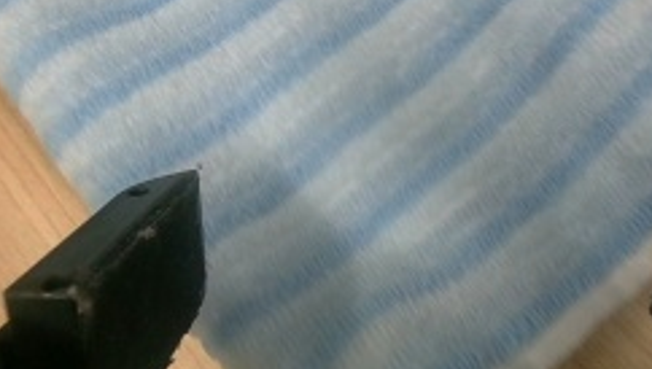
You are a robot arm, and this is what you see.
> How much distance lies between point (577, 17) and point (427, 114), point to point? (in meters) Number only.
0.041
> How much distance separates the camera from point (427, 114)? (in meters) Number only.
0.134
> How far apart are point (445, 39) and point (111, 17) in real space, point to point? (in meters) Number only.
0.081
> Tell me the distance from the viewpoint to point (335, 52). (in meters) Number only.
0.141
